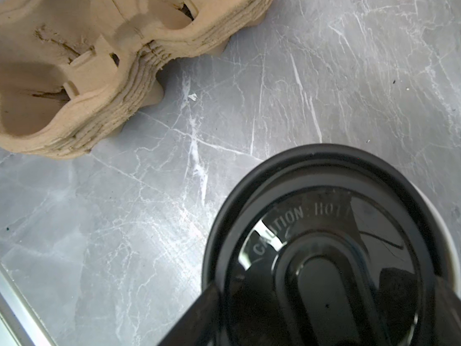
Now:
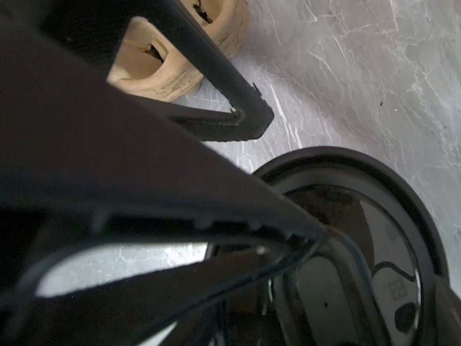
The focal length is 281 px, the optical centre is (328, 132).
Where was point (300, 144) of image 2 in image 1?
[313, 112]
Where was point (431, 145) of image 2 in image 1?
[438, 126]
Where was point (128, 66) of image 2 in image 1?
[163, 19]
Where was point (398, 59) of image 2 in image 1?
[414, 41]
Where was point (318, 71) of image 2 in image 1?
[337, 46]
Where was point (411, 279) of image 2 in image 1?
moved
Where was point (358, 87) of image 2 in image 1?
[373, 64]
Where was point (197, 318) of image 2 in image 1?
on the gripper
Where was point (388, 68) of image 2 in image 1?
[404, 49]
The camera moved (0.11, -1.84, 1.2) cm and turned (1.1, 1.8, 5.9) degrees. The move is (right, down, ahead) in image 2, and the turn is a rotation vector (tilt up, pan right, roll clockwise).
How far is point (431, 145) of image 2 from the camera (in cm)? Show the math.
Same point in image 1: (438, 126)
Lens distortion: small
Without the rotation = (438, 126) rotated by (-1.1, -1.8, -5.9) degrees = (427, 121)
Shift in y = 121 − 145 = -24 px
Pixels from centre = 121 − 132 = -11 px
Depth = (focal length × move down − pixels from centre × move ahead) / shift = (281 × (-1.84) − (-11) × 1.2) / (-24) = (-517.04 − (-13.2)) / (-24) = -503.84 / (-24) = 21.0 cm
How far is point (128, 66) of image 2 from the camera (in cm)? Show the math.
Same point in image 1: (163, 19)
Lens distortion: small, but non-square pixels can throw off triangulation
Depth by eye ≈ 18.3 cm
